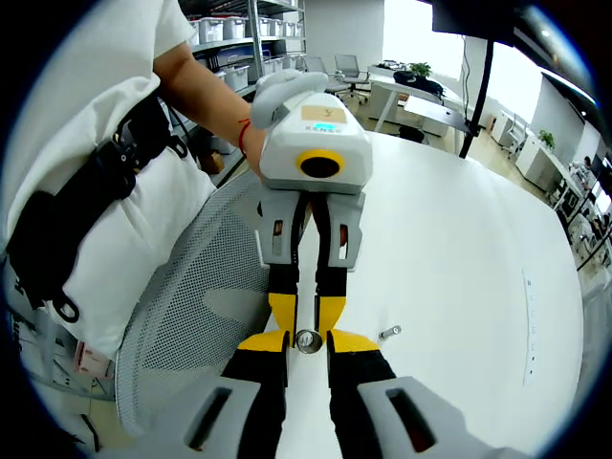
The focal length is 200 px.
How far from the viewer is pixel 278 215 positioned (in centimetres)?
15.2

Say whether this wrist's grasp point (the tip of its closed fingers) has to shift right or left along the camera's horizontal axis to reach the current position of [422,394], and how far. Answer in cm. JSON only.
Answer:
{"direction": "right", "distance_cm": 3.4}

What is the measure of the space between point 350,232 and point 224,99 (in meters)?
0.21

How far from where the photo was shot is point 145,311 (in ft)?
0.54

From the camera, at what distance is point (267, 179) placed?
13.9 cm

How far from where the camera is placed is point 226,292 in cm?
27.0

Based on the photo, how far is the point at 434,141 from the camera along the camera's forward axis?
2.20 metres

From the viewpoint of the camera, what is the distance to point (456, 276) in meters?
0.31

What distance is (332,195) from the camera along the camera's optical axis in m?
0.15

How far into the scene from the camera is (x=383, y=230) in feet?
1.24

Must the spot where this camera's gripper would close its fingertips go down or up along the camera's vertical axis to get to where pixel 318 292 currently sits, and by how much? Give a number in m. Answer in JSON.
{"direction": "up", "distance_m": 0.020}

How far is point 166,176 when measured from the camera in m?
0.16

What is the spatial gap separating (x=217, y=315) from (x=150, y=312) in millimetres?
102

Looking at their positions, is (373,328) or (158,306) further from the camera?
(373,328)

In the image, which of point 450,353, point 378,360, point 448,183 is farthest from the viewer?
point 448,183

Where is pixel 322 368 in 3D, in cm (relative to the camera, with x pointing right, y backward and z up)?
(1.8, -24.3, -18.6)

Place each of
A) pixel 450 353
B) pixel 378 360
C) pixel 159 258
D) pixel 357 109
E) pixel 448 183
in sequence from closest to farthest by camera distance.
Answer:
pixel 378 360 < pixel 159 258 < pixel 450 353 < pixel 448 183 < pixel 357 109

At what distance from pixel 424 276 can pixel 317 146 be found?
0.32 m

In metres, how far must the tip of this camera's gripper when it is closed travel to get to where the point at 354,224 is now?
0.08

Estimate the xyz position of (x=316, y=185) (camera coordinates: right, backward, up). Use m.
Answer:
(0.004, -0.141, 0.037)

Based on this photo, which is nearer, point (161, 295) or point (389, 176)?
point (161, 295)

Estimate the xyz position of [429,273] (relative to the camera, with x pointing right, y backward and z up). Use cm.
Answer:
(21.9, -31.9, -6.5)

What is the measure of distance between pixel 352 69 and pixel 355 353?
407.9 cm

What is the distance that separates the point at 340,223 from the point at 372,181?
358 mm

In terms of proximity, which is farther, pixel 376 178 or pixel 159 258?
pixel 376 178

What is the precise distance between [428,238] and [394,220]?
0.08 meters

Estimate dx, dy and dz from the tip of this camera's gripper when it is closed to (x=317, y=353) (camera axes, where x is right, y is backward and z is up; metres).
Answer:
(0.008, -0.132, -0.105)
